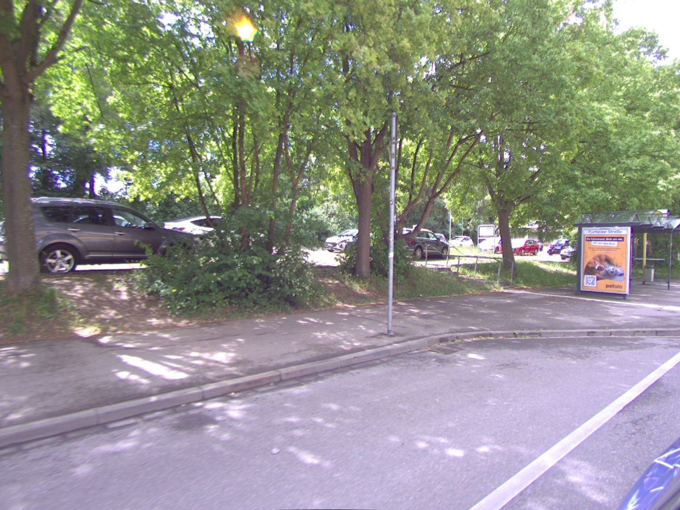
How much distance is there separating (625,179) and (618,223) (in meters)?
3.13

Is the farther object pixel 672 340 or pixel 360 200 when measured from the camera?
pixel 360 200

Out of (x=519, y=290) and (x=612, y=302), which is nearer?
(x=612, y=302)

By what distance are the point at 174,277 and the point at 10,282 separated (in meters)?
2.70

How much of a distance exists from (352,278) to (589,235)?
802 cm

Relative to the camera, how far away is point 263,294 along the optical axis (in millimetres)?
9085

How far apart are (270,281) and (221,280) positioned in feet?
4.49

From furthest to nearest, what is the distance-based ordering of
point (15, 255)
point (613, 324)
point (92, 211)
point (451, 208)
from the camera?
point (451, 208) → point (92, 211) → point (613, 324) → point (15, 255)

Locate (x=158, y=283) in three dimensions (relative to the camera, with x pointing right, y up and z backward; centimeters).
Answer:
(-363, -54, -833)

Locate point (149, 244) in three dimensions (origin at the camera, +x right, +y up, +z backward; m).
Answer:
(-4.75, 0.25, -10.38)

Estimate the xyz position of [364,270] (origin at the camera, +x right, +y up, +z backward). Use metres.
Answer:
(0.68, -0.42, -12.24)

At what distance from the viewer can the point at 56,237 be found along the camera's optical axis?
8.99 metres

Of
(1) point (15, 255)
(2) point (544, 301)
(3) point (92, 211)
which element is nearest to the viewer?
(1) point (15, 255)

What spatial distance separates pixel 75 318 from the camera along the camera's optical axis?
6590mm

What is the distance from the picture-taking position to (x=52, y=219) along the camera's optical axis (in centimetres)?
899

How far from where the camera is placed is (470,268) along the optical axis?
18097 millimetres

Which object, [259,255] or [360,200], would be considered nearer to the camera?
[259,255]

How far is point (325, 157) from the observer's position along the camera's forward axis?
766 cm

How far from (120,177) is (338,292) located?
22.0ft

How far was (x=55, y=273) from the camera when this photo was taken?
28.1ft

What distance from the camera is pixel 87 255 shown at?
9.46m

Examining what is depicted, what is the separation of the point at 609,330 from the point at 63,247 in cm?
1136

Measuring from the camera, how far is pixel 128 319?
275 inches
